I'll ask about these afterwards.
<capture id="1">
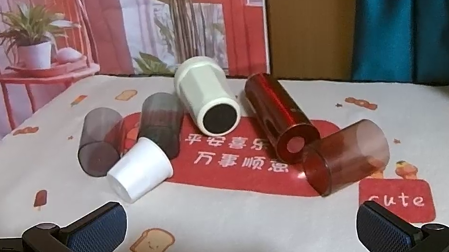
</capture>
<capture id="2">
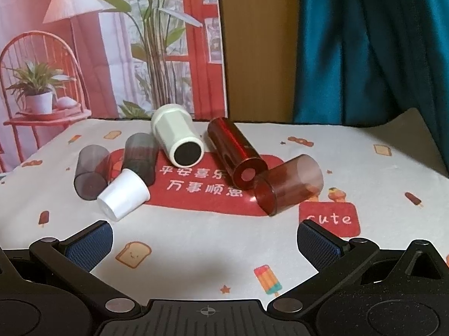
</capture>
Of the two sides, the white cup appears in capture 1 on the left.
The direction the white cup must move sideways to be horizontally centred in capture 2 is right.
